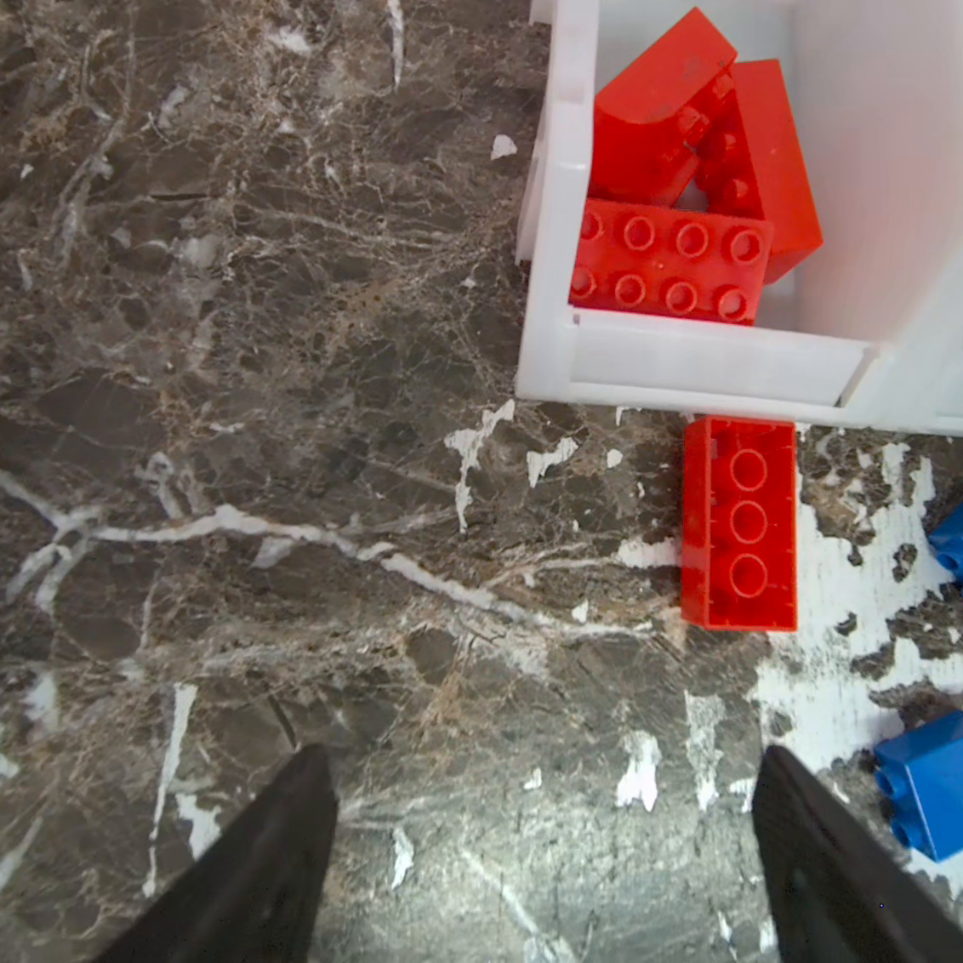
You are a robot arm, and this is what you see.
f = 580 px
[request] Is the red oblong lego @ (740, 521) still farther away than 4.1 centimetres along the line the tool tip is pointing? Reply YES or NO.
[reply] YES
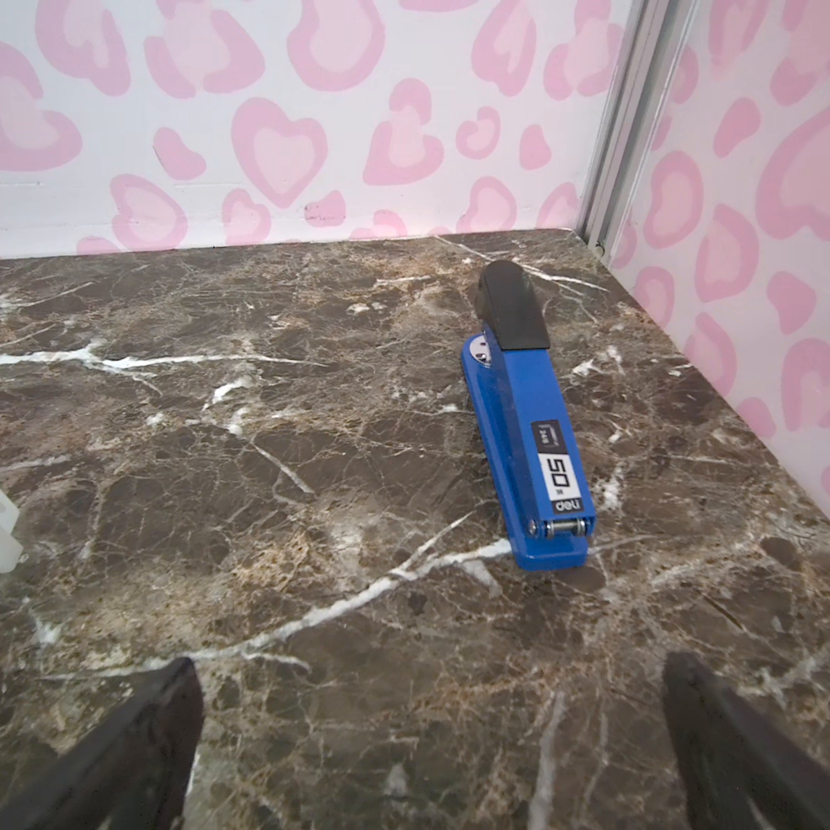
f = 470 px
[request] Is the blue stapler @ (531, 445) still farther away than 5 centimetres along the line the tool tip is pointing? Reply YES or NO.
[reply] YES
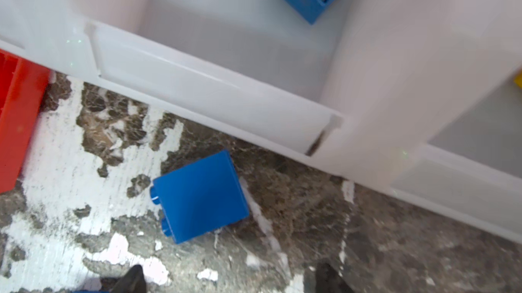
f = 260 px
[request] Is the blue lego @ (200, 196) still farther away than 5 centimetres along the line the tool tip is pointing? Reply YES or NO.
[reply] NO
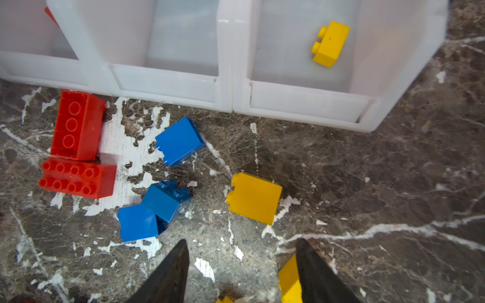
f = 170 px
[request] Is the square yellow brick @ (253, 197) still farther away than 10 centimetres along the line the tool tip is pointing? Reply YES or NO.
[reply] NO
